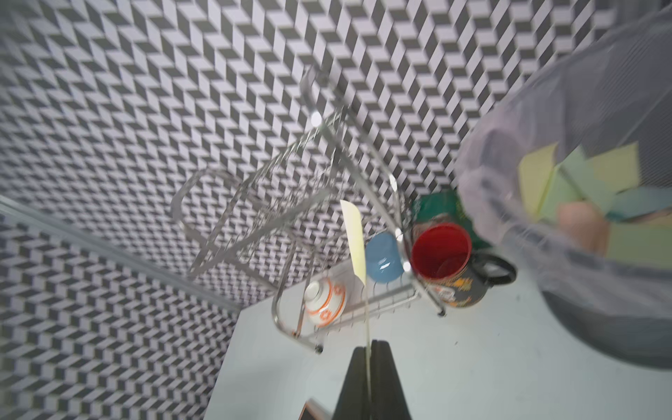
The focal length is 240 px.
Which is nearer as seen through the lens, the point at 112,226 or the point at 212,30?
the point at 212,30

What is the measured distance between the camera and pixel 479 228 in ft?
0.739

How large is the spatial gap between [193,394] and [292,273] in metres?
0.464

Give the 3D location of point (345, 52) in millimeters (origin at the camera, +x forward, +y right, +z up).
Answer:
(369, 3, 239)

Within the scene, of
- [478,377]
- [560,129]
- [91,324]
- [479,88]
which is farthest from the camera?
[91,324]

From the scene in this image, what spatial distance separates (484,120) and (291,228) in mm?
476

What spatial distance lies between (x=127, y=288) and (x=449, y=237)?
2.836 ft

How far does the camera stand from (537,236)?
0.538ft

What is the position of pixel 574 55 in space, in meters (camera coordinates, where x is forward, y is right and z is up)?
(0.222, 0.218, 0.142)

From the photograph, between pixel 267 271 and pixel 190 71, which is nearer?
pixel 190 71

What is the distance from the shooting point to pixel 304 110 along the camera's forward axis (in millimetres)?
423

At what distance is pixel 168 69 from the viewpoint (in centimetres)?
38.4

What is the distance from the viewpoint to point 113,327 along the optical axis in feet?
2.063

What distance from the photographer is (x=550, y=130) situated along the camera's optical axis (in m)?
0.249

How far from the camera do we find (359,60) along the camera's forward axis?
37.6 centimetres

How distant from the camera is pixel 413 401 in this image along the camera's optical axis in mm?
378

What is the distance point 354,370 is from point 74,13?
1.878ft

